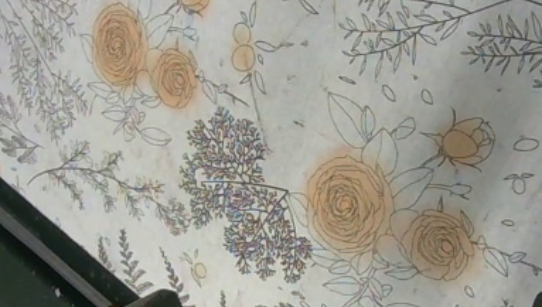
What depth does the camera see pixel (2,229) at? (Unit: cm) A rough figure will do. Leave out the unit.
41

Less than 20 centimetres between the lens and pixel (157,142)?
nope

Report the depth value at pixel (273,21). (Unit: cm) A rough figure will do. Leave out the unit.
26

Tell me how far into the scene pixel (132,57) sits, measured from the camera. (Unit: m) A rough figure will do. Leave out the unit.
0.31

